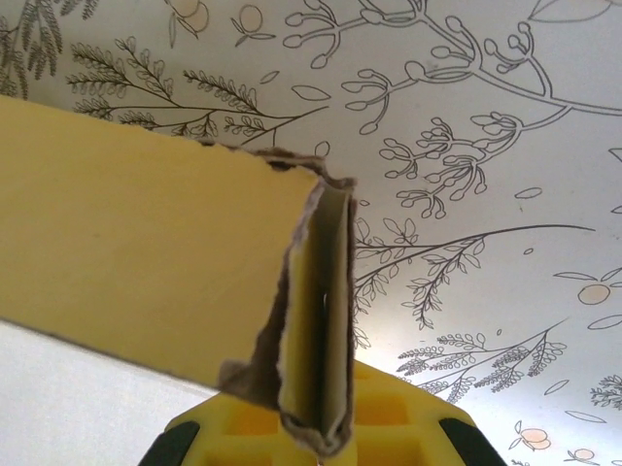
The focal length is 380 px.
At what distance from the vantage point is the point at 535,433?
0.153m

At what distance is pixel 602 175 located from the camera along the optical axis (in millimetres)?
101

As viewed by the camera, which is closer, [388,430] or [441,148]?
[388,430]

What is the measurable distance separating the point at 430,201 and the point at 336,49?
5.2 cm

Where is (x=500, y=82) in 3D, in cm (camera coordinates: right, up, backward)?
(4.8, 3.9, -9.7)

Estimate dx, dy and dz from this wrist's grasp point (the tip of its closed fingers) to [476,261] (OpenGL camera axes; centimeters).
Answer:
(5.2, 2.6, -3.0)

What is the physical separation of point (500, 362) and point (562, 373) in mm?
21

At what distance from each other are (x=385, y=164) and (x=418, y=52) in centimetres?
3.2

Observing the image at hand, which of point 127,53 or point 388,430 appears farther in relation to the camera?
point 127,53

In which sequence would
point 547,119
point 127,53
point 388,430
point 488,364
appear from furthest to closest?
point 488,364 > point 127,53 > point 547,119 > point 388,430

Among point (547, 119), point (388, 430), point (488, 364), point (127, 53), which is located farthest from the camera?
point (488, 364)

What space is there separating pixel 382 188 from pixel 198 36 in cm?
7.1

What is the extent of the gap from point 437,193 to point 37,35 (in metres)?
0.139

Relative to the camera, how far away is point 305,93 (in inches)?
4.37

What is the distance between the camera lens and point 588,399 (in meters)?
0.139

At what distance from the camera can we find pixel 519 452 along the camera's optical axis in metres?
0.161

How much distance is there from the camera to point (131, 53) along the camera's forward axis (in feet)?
0.388

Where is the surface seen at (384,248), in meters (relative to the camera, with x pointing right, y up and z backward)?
(0.024, -0.005, -0.129)

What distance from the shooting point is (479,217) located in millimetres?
116

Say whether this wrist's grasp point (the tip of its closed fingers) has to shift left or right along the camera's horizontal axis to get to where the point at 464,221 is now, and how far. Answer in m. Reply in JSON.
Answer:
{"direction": "right", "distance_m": 0.045}

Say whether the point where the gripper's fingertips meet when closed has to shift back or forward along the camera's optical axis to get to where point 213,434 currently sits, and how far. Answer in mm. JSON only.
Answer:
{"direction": "back", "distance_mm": 34}

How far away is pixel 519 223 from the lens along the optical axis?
113 millimetres

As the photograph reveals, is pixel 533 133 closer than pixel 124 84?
Yes

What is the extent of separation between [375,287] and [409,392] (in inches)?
2.67

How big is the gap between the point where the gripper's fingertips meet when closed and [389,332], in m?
0.061

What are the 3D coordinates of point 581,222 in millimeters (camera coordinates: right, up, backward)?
(77, 3, -109)

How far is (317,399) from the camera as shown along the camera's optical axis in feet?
0.231
